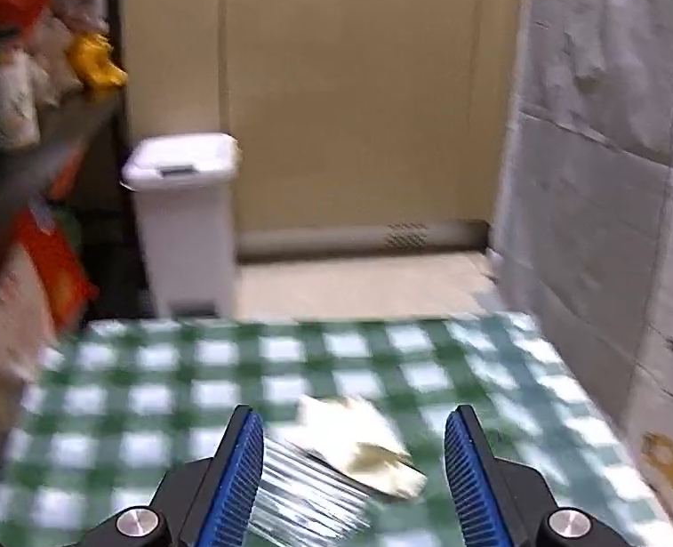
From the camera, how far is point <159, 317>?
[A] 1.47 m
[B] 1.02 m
B

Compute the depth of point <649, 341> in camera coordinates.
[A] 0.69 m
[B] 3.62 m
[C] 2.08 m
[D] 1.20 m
A

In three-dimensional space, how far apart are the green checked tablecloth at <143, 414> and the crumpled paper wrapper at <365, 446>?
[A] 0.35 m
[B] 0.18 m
B

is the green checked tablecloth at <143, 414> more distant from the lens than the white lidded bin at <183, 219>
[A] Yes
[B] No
B

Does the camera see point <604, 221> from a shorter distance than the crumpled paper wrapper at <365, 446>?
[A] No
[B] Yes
A

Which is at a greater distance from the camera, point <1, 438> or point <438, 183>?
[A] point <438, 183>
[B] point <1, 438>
A

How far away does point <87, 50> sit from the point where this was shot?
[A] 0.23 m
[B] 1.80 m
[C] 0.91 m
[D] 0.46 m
C

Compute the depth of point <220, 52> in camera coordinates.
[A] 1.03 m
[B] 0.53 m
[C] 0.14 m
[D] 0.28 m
A

